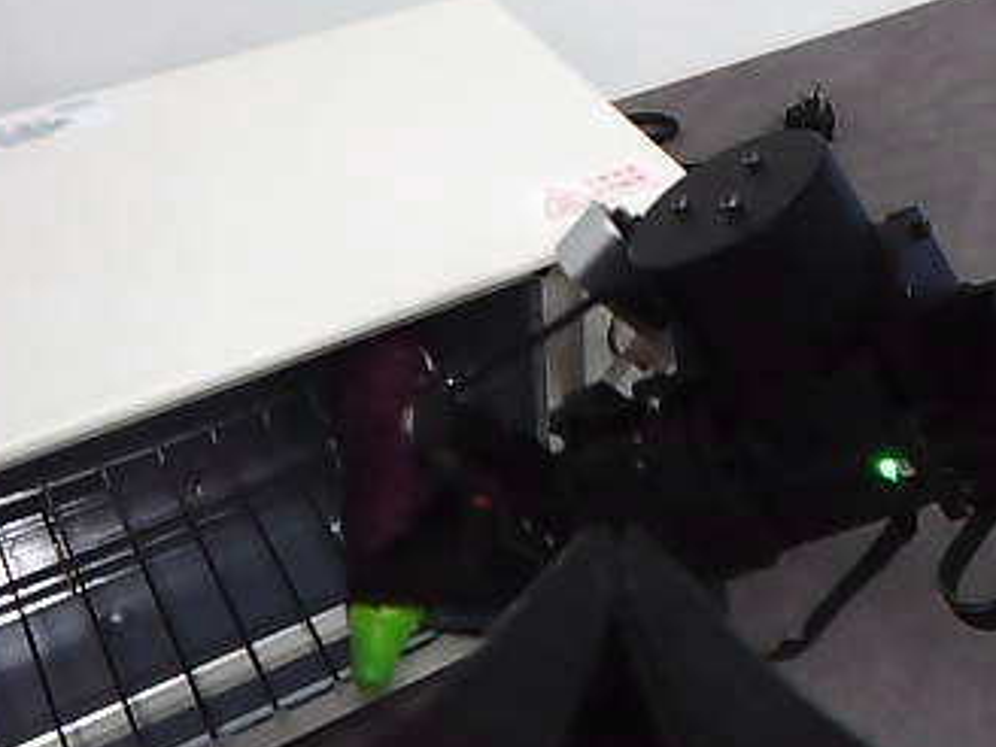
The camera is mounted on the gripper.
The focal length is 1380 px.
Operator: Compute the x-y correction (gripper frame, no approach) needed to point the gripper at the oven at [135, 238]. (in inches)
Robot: The sideways and vertical offset from the gripper's axis to the oven at [135, 238] is 7.1 in left and 3.5 in down.
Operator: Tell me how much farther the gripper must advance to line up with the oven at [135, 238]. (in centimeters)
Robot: 38.5 cm.
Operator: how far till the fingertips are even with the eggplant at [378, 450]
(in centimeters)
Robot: 39.1 cm in the pointing direction.
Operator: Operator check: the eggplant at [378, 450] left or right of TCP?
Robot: Left, I think.
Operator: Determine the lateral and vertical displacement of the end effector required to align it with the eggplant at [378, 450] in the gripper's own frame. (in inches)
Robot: Move the gripper 3.7 in left and 7.1 in down.
